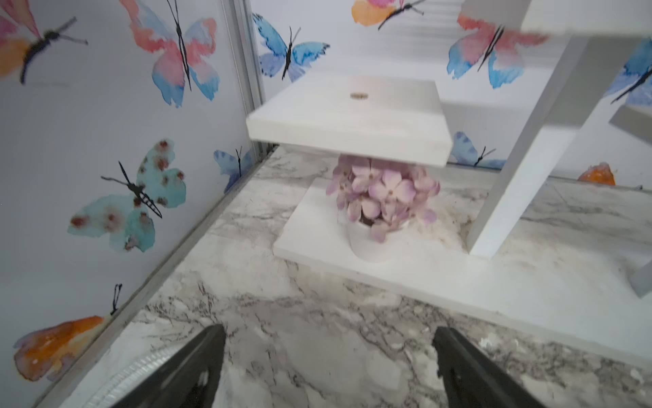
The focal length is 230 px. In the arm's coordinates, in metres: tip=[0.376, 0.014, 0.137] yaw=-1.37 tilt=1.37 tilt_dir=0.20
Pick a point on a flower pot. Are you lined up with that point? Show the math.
Flower pot: at (377, 252)
Where the gripper would land if lowered straight down: below the image
Offset right in the image ≈ 0.052 m
Offset up in the image ≈ 0.118 m
Image right, in the arm's axes = (cos(yaw), sin(yaw)) = (cos(-1.37), sin(-1.37)) = (0.199, -0.980)
Image up, in the arm's axes = (-sin(yaw), cos(yaw)) = (0.980, 0.199)
Move = offset right * image right + offset up * image up = 0.052 * (0.199, -0.980) + 0.118 * (0.980, 0.199) = (0.126, -0.027) m
New position = tip + move = (0.376, 0.014) + (0.126, -0.027) = (0.502, -0.013) m
Length of the move = sqrt(0.126^2 + (-0.027)^2) = 0.129 m
Lined up (within 0.02 m)? 0.129 >= 0.02, so no
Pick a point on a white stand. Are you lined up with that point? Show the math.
White stand: at (592, 60)
Where the gripper would land if lowered straight down: below the image
Offset right in the image ≈ 0.165 m
Offset up in the image ≈ 0.125 m
Image right, in the arm's axes = (cos(yaw), sin(yaw)) = (cos(-1.37), sin(-1.37)) = (0.199, -0.980)
Image up, in the arm's axes = (-sin(yaw), cos(yaw)) = (0.980, 0.199)
Move = offset right * image right + offset up * image up = 0.165 * (0.199, -0.980) + 0.125 * (0.980, 0.199) = (0.155, -0.137) m
New position = tip + move = (0.376, 0.014) + (0.155, -0.137) = (0.531, -0.123) m
Length of the move = sqrt(0.155^2 + (-0.137)^2) = 0.207 m
Lined up (within 0.02 m)? 0.207 >= 0.02, so no
